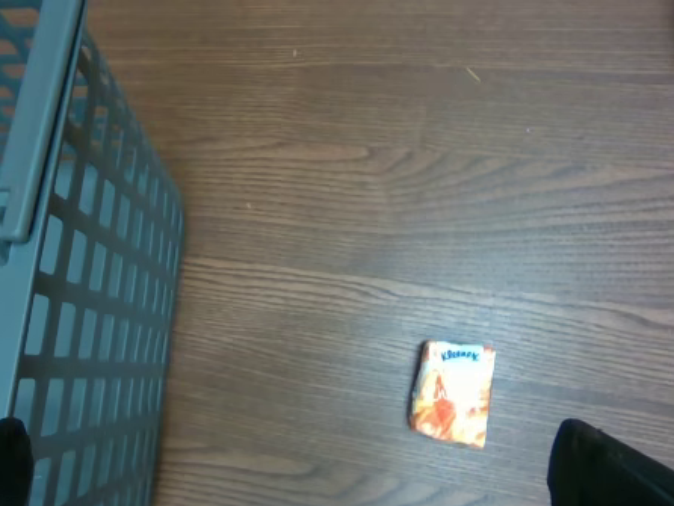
**distance from fingertips to the grey basket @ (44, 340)? (in millimetres)**
~176 millimeters

